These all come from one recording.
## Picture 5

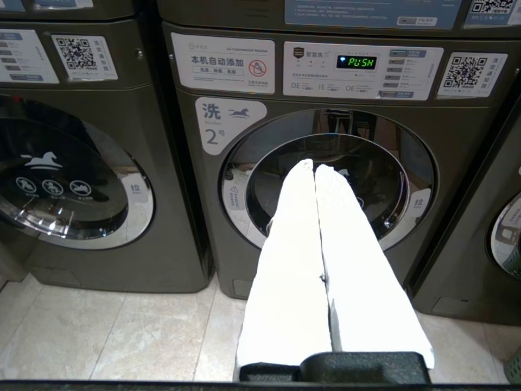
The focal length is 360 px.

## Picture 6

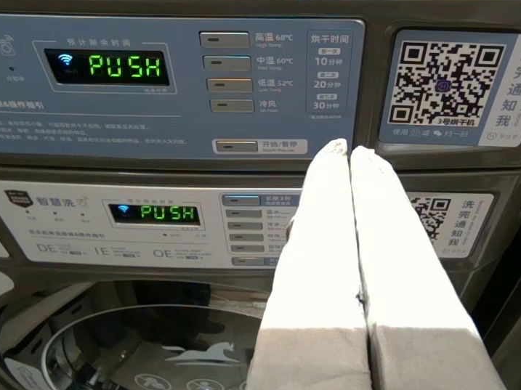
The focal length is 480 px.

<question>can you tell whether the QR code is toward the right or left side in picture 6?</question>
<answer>right</answer>
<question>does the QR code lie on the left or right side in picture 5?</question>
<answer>right</answer>
